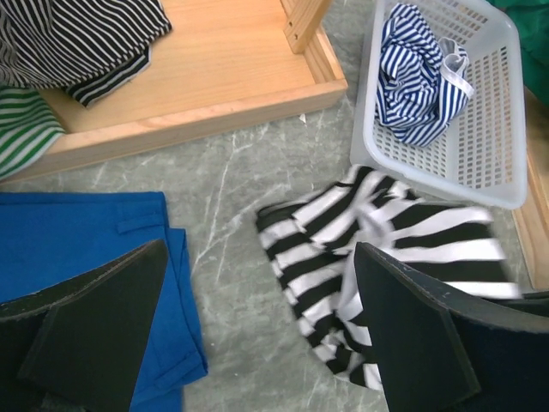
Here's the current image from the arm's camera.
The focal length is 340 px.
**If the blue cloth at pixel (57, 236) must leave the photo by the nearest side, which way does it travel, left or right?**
left

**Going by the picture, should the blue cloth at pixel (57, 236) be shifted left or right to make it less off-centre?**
right

